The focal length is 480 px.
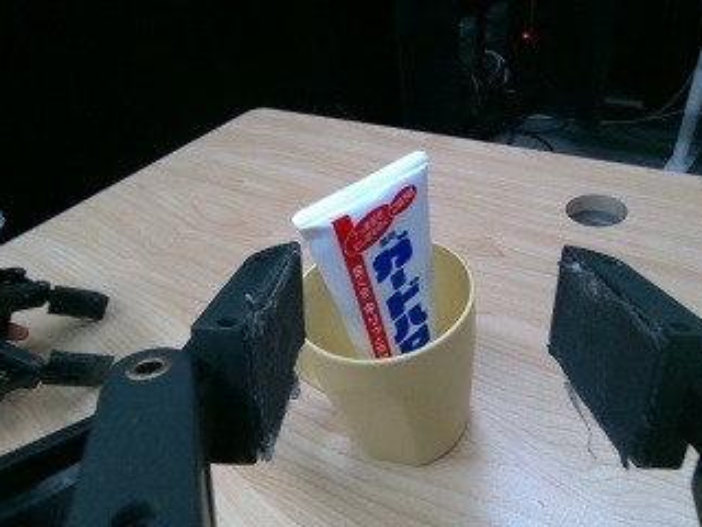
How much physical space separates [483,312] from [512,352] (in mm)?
41

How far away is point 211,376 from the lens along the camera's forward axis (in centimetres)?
7.4

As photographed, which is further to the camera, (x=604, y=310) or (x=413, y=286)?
(x=413, y=286)

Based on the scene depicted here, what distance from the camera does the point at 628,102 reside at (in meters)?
1.84

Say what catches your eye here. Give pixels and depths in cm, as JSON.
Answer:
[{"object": "tube", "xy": [376, 258], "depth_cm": 19.2}, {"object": "mug", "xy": [391, 380], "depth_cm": 19.8}]

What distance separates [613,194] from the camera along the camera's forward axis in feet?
1.34

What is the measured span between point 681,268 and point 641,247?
0.110ft

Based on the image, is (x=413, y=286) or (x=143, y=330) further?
(x=143, y=330)

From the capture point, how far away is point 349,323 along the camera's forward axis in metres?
0.21

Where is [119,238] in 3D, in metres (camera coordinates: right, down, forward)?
(-0.246, -0.027, 0.529)

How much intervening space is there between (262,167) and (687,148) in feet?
4.65

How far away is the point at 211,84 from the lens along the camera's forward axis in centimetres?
119.5

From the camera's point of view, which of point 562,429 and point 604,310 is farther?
point 562,429

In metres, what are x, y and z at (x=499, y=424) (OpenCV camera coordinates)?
(0.084, 0.092, 0.264)

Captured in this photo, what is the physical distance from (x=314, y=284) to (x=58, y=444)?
0.18m

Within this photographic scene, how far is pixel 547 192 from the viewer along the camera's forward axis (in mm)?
432

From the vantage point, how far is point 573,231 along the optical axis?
0.38 meters

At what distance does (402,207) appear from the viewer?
19.0 centimetres
